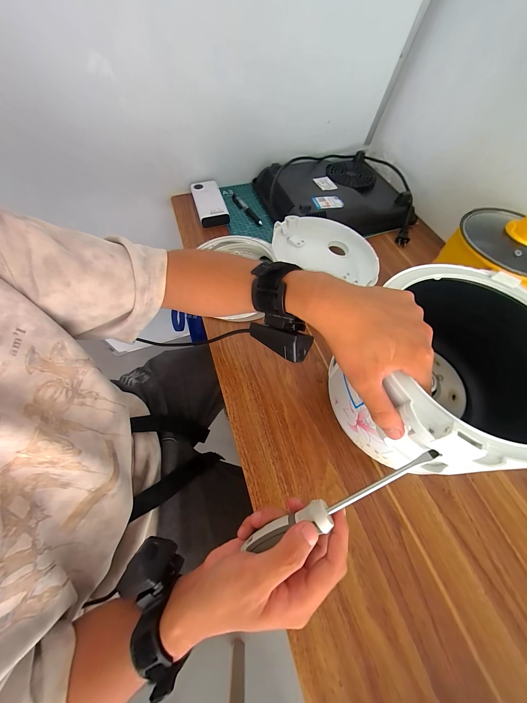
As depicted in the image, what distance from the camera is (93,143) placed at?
108.6cm

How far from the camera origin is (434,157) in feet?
2.28

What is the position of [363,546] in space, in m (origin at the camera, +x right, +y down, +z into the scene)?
(0.118, 0.230, 0.285)

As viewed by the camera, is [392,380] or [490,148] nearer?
[392,380]

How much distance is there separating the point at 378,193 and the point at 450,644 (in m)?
0.77

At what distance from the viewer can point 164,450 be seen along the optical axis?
433 mm

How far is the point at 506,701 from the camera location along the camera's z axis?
23.8 cm

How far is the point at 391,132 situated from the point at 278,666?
1.58 m

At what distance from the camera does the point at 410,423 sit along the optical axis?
0.631ft

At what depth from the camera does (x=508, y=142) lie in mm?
628

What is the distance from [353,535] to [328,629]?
0.291ft

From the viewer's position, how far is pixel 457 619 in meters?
0.26

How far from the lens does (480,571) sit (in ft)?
0.93

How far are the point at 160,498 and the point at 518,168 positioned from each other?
1.16 meters

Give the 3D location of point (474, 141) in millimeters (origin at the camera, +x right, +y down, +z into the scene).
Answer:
(568, -568, 653)

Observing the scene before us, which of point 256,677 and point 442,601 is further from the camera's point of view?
point 256,677

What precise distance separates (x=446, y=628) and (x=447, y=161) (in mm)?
1011

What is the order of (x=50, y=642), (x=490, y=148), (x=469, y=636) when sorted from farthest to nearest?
(x=490, y=148) > (x=469, y=636) > (x=50, y=642)

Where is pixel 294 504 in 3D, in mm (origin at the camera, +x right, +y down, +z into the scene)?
(28, 139, 219)

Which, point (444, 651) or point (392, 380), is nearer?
point (392, 380)

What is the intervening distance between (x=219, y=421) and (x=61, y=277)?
0.91 metres

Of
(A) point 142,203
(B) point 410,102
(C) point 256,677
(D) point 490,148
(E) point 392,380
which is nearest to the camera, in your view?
(E) point 392,380

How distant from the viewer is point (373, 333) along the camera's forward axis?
194 mm
